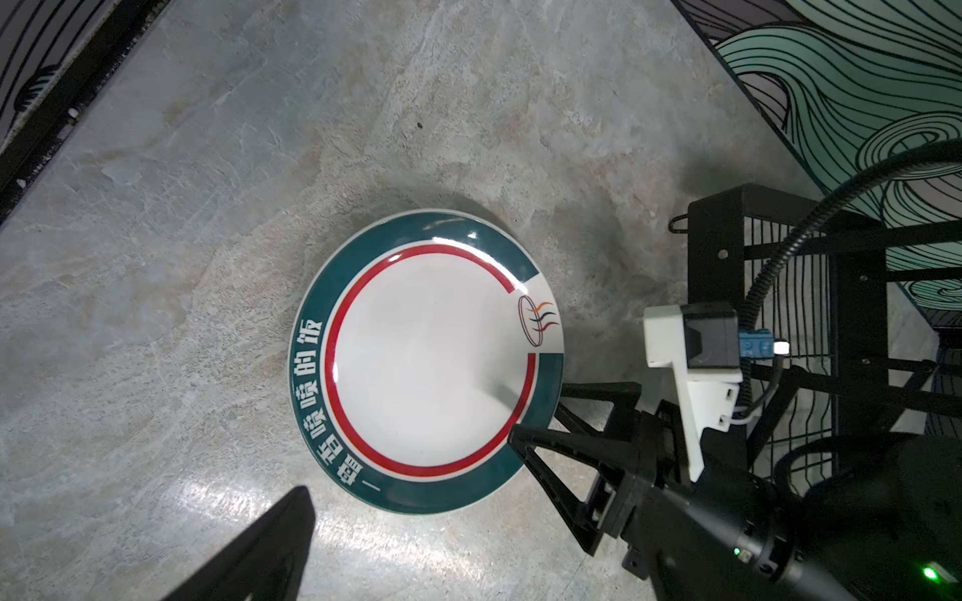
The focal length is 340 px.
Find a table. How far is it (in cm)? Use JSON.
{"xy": [207, 207], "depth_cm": 20.7}
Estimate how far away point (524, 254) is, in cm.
26.6
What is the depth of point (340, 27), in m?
0.237
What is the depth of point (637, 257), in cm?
33.8
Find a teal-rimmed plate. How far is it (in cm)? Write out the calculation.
Position in the image: (427, 364)
Edges: (291, 348), (562, 375)
Span in the image = sqrt((562 - 291)^2 + (375 - 348)^2) = 272 px
True span: about 20.4 cm
Depth = focal length * true span / span in the image = 340 * 20.4 / 272 = 25.5 cm
